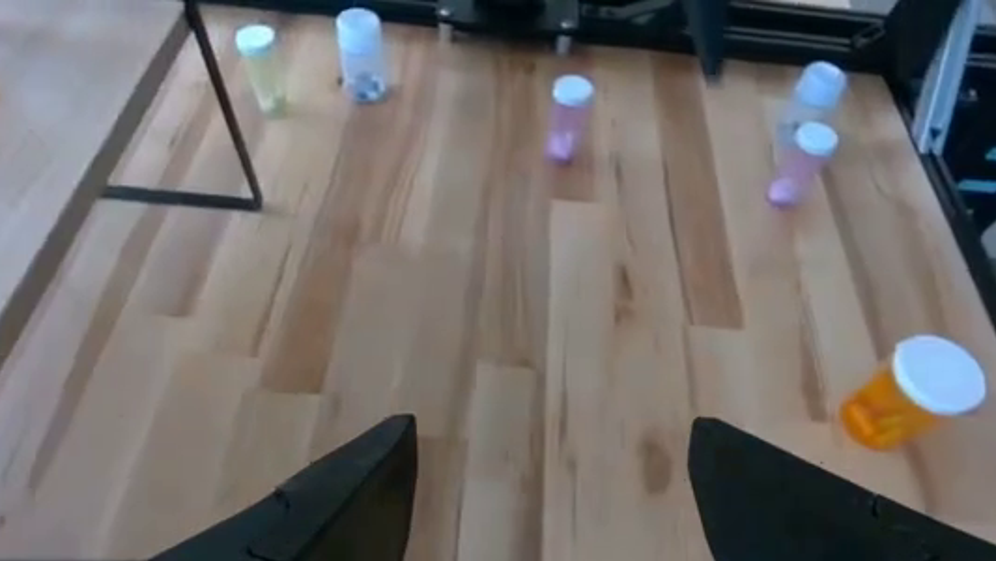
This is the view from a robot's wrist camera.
The end effector points straight at the small pinkish bottle seen at [574, 86] after shifting 0.03 m to the right and 0.08 m up.
The orange bottle seen at [927, 386] is positioned to the gripper's right.
In the pointing direction, the distance still to close between the jaws and the small pinkish bottle seen at [574, 86] is 0.36 m.
